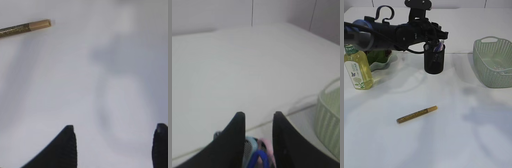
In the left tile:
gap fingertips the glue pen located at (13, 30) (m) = 0.32
